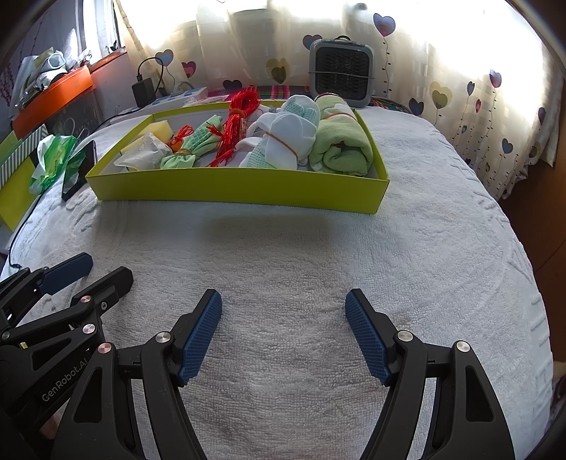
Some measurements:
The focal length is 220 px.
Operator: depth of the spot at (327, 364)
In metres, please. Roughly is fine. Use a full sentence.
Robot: The range from the camera to the spot at (327, 364) is 0.10 metres.
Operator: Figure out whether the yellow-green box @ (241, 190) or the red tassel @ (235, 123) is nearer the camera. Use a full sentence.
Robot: Between the red tassel @ (235, 123) and the yellow-green box @ (241, 190), the lens is nearest to the yellow-green box.
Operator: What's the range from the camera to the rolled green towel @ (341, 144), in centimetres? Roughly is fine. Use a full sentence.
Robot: The distance from the camera to the rolled green towel @ (341, 144) is 16 centimetres.
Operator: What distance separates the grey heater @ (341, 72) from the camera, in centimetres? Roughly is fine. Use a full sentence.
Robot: Relative to the camera, the grey heater @ (341, 72) sits at a depth of 28 centimetres.
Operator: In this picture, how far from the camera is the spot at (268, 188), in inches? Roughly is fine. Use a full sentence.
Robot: Measured from the camera, the spot at (268, 188) is 6 inches away.
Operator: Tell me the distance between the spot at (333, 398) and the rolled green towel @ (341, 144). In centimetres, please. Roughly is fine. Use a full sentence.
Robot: The straight-line distance between the spot at (333, 398) and the rolled green towel @ (341, 144) is 17 centimetres.
